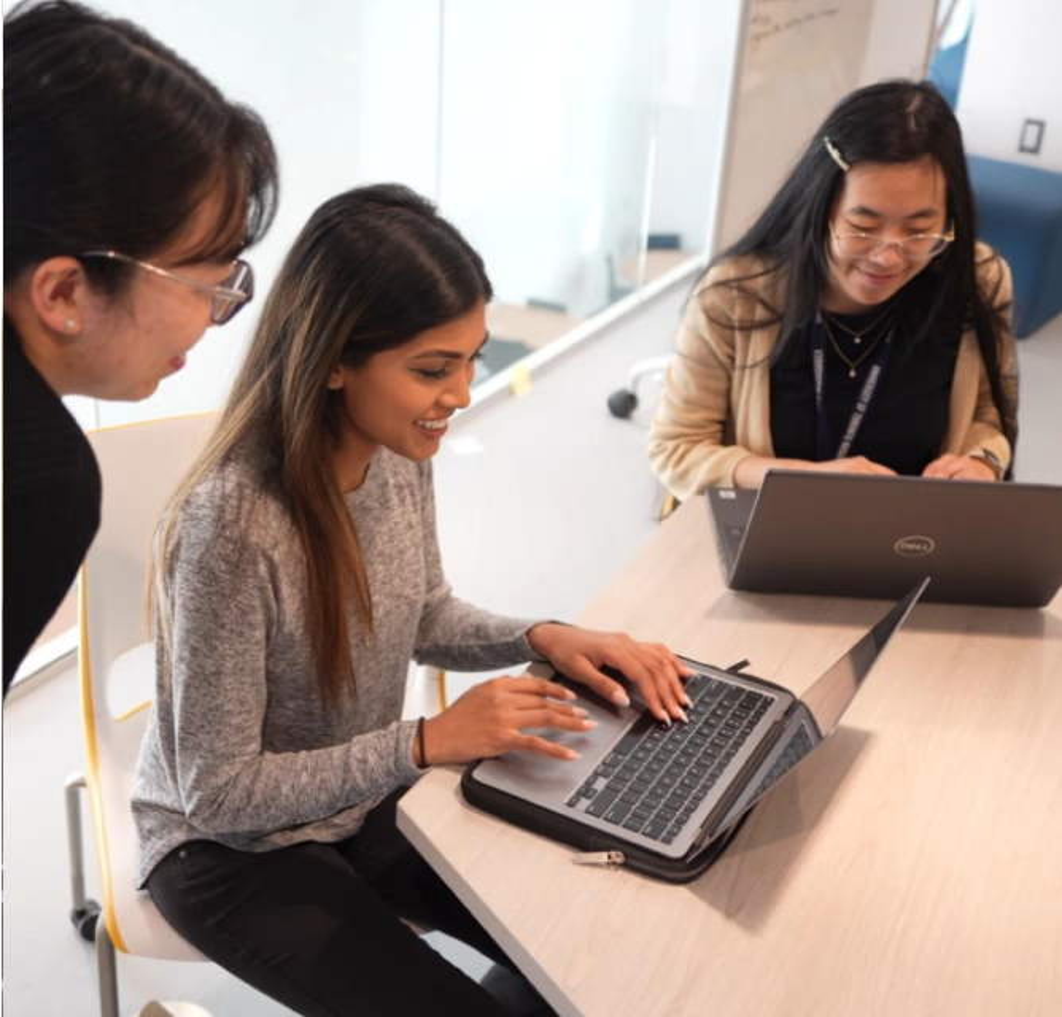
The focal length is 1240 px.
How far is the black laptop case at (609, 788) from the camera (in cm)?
112.1
